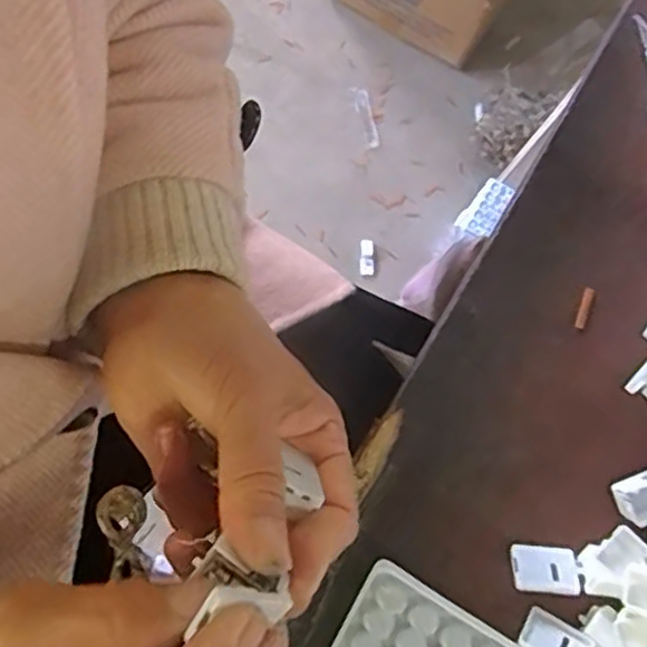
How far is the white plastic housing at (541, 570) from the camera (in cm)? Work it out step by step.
Endpoints: (511, 567), (581, 574)
Actual size ≈ 3.2 cm
Apparent size = √((581 − 511)² + (574 − 567)²) = 70 px
Focal length ≈ 720 px
Depth = focal length × actual size ÷ apparent size = 720 × 3.2 ÷ 70 = 32.9 cm
